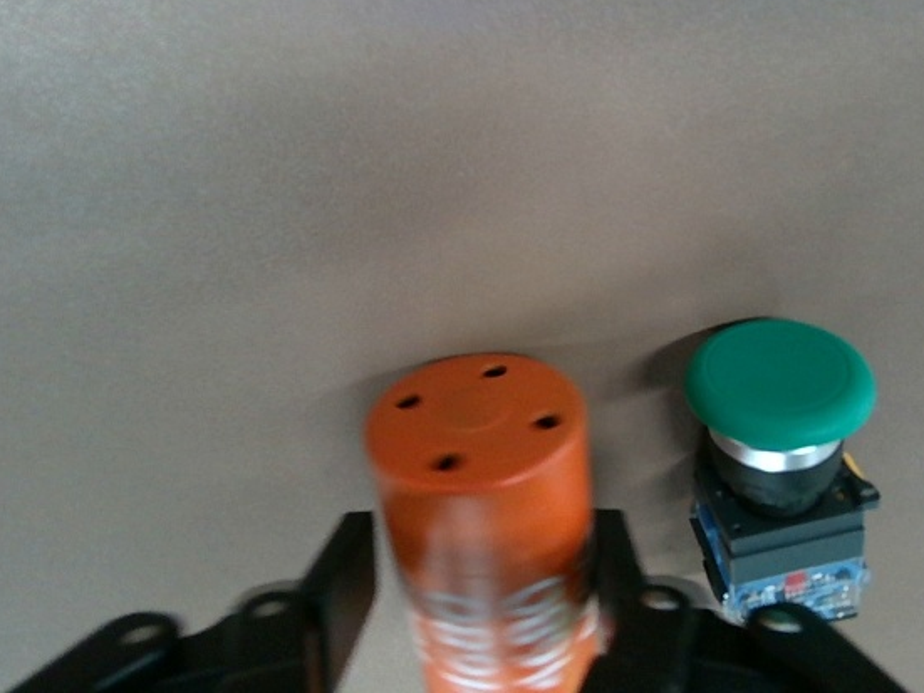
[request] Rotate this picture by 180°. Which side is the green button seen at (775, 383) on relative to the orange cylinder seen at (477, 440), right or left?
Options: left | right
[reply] left
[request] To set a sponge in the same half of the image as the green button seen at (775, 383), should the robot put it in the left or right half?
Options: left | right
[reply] right
